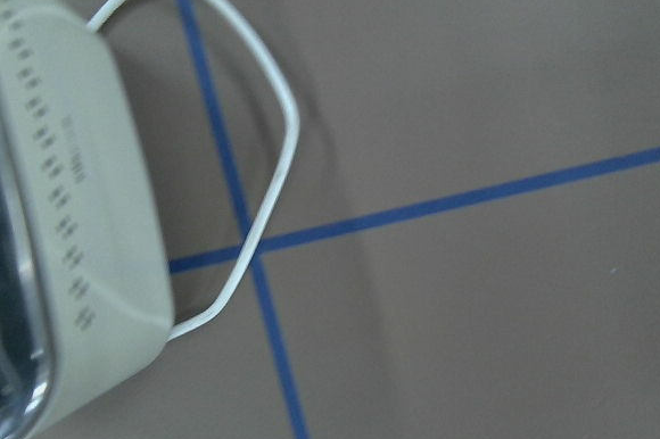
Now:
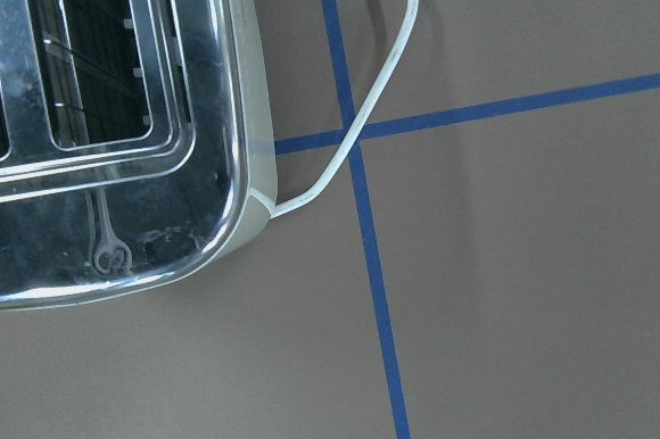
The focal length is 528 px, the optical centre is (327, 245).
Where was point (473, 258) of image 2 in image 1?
[385, 367]
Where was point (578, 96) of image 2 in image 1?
[477, 196]
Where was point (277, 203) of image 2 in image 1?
[175, 322]
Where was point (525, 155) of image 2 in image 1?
[428, 258]
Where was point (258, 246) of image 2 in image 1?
[162, 367]
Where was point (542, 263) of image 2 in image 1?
[457, 368]
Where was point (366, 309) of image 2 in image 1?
[278, 427]
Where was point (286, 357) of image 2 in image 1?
out of view
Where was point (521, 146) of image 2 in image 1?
[423, 249]
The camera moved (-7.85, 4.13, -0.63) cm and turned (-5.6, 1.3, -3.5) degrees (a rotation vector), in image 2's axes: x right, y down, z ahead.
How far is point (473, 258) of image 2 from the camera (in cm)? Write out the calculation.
Match in image 1: (385, 367)
Lens distortion: small
Without the rotation = (385, 367) rotated by (5.6, -1.3, 3.5) degrees = (366, 316)
Parallax in x = 366 - 473 = -107 px
Pixels from centre = 366 - 327 = 39 px
Depth = (focal length × move right - pixels from centre × move ahead) / parallax = (528 × (-7.85) - 39 × (-0.63)) / (-107) = (-4144.8 - (-24.57)) / (-107) = -4120.23 / (-107) = 38.5 cm
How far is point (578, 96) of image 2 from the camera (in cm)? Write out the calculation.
Match in image 1: (477, 196)
Lens distortion: small
Without the rotation = (477, 196) rotated by (5.6, -1.3, 3.5) degrees = (470, 153)
Parallax in x = 470 - 578 = -108 px
Pixels from centre = 470 - 327 = 143 px
Depth = (focal length × move right - pixels from centre × move ahead) / parallax = (528 × (-7.85) - 143 × (-0.63)) / (-108) = (-4144.8 - (-90.09)) / (-108) = -4054.71 / (-108) = 37.5 cm
